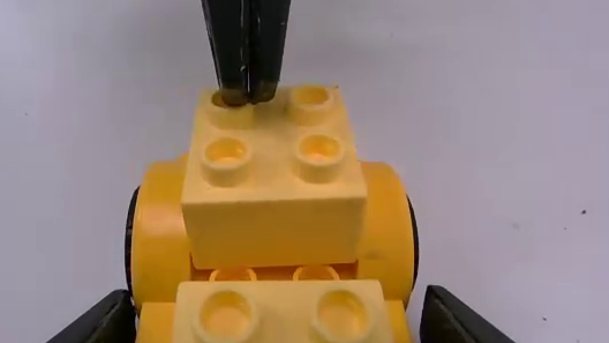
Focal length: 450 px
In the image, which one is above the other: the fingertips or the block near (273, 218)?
the block near (273, 218)
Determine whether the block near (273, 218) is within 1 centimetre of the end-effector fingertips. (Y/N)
N
